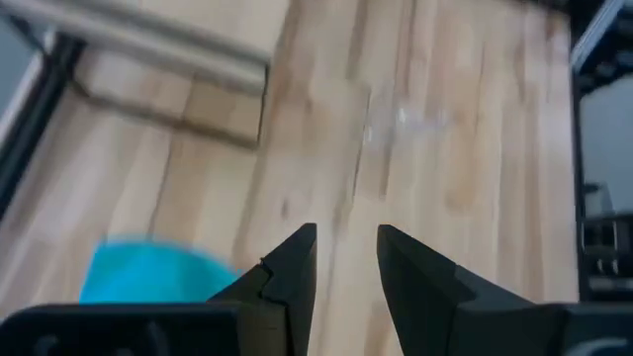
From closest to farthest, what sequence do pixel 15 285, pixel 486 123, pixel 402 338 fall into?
pixel 402 338 → pixel 15 285 → pixel 486 123

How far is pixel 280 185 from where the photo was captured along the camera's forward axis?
1.309 feet

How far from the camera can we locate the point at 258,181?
0.394 m

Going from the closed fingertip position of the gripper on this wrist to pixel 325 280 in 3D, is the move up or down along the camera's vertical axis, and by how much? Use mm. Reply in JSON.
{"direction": "down", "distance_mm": 100}

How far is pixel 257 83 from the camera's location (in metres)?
0.258

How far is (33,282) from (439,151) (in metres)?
0.504

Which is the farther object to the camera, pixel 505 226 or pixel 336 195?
pixel 505 226

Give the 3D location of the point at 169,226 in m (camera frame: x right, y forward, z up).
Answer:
(-0.168, 0.358, -0.051)

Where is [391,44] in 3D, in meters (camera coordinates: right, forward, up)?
(0.110, 0.490, 0.211)

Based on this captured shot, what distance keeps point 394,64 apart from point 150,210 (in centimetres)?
38.8

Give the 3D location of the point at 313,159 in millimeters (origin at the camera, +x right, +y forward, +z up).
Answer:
(-8, 417, 28)

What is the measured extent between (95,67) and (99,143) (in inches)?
3.81

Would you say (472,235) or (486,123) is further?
(486,123)

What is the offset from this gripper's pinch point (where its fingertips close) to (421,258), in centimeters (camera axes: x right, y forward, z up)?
(1.5, -3.2, 0.0)

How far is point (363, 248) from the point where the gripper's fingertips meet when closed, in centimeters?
30.6

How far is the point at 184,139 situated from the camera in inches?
15.13

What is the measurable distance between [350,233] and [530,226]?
28.2 centimetres

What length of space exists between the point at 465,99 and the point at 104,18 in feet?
1.542

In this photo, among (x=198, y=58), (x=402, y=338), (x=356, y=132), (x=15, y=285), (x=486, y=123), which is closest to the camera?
(x=402, y=338)

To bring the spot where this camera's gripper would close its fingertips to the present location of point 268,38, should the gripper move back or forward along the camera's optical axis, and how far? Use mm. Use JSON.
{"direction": "forward", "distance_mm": 167}

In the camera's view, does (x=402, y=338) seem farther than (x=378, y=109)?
No

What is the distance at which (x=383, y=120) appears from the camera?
45.6 cm

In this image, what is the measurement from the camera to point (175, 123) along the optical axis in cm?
38.6

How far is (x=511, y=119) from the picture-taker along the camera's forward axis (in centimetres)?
51.2

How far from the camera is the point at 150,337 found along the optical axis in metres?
0.036

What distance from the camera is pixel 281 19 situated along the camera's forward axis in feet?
0.932

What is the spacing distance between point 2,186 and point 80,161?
0.069 m
